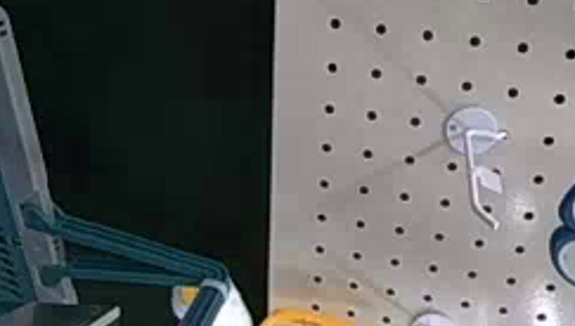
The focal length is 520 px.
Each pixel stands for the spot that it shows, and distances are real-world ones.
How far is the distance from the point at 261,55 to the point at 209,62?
3.9 cm

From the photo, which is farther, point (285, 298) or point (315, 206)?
point (285, 298)

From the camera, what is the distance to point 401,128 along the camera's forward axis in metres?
0.335

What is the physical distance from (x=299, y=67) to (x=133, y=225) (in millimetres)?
214

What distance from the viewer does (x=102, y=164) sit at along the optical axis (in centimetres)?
43.6

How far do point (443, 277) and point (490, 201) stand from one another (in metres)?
0.074

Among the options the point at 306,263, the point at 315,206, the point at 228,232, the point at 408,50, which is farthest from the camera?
the point at 228,232

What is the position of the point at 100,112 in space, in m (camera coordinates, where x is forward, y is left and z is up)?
(0.414, 0.140, 0.040)

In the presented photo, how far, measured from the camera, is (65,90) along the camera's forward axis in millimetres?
414

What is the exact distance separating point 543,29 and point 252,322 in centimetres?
32.1

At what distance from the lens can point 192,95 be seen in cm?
38.6

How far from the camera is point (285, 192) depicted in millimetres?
384

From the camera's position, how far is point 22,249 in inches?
13.53

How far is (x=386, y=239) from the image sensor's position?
0.378 metres

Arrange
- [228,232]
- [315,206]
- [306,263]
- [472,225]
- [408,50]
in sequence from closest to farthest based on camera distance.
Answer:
[408,50] → [472,225] → [315,206] → [306,263] → [228,232]

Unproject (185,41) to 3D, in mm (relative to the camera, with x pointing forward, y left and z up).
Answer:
(368, 70, 86)

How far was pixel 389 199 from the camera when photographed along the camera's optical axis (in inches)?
14.26

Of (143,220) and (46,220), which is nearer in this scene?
(46,220)

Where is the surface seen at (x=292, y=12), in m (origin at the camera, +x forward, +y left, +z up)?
(0.322, -0.003, 0.095)

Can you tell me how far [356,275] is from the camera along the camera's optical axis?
401mm

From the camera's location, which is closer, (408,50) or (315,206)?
(408,50)

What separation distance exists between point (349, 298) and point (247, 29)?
0.222 metres

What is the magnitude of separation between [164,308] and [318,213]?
0.193 metres
